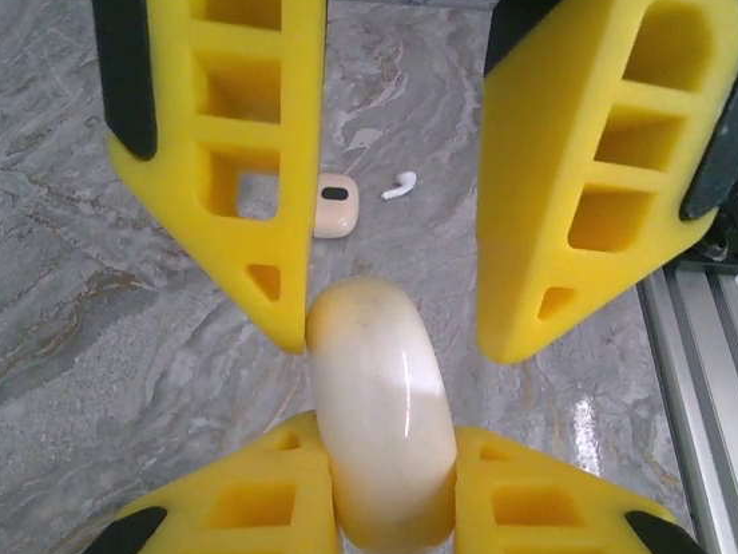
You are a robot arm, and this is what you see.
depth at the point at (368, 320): 7.6 centimetres.
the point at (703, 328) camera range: 34.0 centimetres.
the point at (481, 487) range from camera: 6.8 centimetres.
